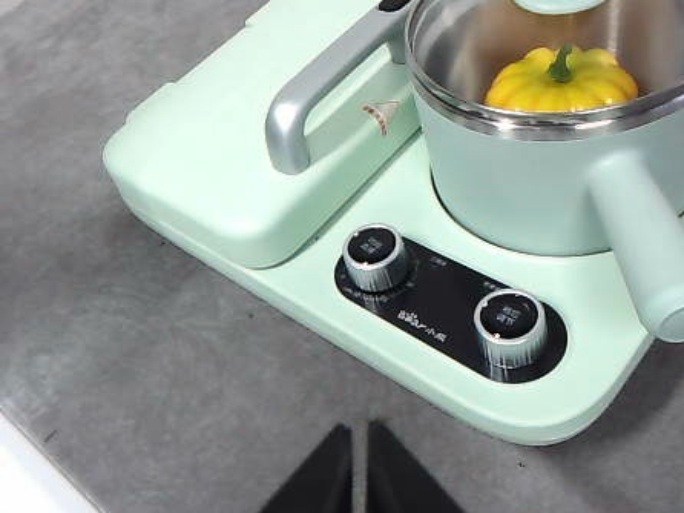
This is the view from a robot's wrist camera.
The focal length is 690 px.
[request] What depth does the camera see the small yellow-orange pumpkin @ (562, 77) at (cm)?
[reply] approximately 37.0 cm
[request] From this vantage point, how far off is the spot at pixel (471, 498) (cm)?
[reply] approximately 34.6 cm
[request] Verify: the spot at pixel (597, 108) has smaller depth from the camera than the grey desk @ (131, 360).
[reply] yes
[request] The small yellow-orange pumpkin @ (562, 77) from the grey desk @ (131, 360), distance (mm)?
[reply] approximately 316 mm
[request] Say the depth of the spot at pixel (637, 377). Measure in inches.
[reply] approximately 14.4 in
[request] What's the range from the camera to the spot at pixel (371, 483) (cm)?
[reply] approximately 10.6 cm
